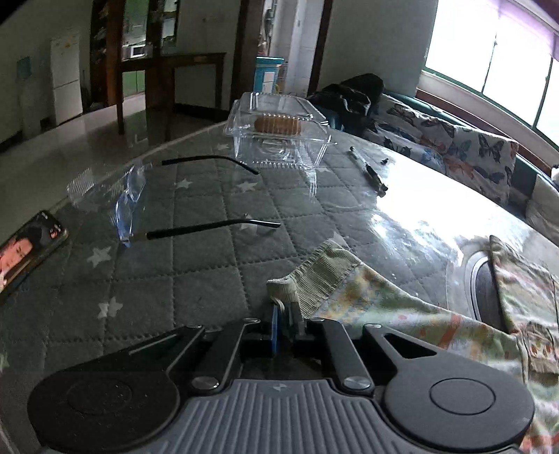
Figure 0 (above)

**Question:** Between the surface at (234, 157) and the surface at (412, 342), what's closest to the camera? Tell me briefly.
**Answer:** Should be the surface at (412, 342).

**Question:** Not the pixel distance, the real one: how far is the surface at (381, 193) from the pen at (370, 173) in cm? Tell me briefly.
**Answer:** Looks like 4.8 cm.

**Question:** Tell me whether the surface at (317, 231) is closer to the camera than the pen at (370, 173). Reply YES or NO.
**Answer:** YES

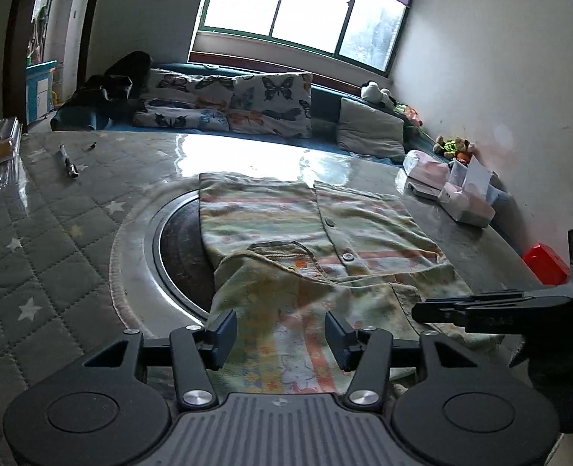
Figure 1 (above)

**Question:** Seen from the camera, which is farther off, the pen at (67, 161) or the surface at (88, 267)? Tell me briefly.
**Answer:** The pen at (67, 161) lies farther out.

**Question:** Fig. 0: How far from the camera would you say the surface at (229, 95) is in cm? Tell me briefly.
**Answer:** Around 228.6 cm.

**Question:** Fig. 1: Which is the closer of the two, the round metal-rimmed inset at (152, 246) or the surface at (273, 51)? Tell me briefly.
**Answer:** the round metal-rimmed inset at (152, 246)

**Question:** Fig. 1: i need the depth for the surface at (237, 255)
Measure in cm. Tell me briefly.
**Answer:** 23.3 cm.

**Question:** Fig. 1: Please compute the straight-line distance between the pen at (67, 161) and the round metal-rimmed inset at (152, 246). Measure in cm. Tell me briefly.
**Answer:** I'd say 24.3 cm.

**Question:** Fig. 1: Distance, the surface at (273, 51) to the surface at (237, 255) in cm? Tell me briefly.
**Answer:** They're about 273.5 cm apart.

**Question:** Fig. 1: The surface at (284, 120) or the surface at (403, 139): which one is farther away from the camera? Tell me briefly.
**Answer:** That's the surface at (403, 139).

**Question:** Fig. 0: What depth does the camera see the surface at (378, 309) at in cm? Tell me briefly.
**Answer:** The surface at (378, 309) sits about 19.2 cm away.

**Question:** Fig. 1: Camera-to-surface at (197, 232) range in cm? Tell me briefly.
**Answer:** Somewhere near 29.8 cm.

